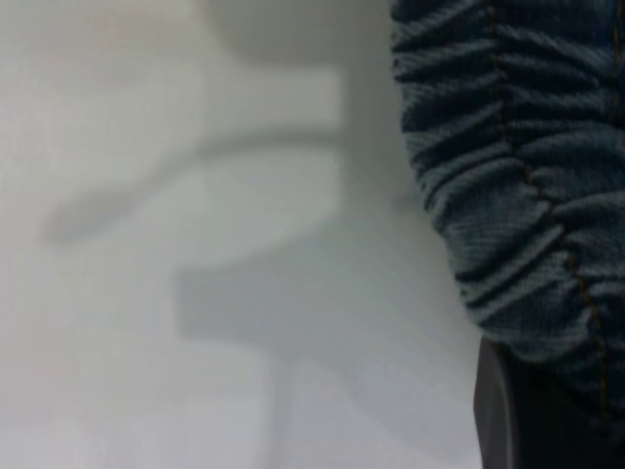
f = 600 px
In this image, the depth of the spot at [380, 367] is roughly 16 centimeters.
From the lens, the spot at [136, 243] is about 16 centimeters away.
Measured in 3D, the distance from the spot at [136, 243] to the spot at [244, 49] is 6 centimeters.
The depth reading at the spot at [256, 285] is 16 centimeters.
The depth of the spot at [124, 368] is 16 centimeters.
